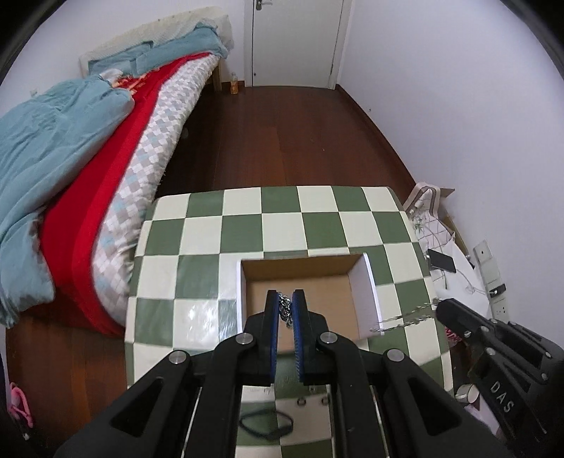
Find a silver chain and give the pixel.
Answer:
[284,308]

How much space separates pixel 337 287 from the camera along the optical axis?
0.325m

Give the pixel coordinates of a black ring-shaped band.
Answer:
[266, 423]

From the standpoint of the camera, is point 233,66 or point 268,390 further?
point 233,66

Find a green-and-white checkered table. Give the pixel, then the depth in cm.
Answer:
(197, 246), 34.6 cm

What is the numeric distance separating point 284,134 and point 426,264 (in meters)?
1.166

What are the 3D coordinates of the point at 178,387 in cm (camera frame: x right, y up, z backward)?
(-3.4, -4.8, -5.1)

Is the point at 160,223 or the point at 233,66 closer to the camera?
the point at 160,223

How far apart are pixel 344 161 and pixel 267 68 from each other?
130.9 cm

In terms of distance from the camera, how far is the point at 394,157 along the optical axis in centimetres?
115.4

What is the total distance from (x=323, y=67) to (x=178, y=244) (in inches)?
83.87

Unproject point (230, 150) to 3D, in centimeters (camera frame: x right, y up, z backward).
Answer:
(-30.6, 50.4, -113.0)

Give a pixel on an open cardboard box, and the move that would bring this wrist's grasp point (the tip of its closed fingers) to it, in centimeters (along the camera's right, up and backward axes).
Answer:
[303, 278], offset (3.1, -2.7, -19.9)

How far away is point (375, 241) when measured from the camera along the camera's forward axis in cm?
37.4

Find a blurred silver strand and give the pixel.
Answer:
(405, 319)

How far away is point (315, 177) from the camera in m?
1.057

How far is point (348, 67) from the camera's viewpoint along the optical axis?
143.6 cm

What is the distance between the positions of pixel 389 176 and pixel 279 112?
0.913 metres

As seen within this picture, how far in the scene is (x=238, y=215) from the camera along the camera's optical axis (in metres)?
0.383

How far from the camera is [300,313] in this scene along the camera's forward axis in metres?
0.094

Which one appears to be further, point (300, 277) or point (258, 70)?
point (258, 70)

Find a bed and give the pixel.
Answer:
(71, 175)

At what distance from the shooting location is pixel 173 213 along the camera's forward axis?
0.376 meters
